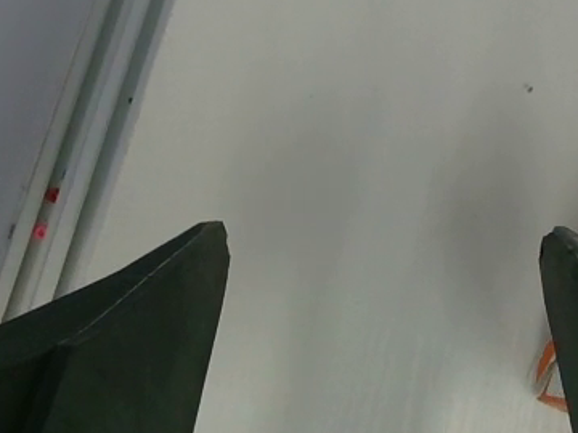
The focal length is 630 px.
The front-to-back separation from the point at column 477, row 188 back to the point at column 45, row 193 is 5.9 centimetres.
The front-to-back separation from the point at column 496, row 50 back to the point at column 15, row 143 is 5.7 centimetres.
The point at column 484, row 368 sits 28.2 centimetres from the camera.
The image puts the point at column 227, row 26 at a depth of 32.4 centimetres.
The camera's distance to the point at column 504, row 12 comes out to 30.0 centimetres.
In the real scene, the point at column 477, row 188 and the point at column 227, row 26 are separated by 15.2 centimetres, point to point.
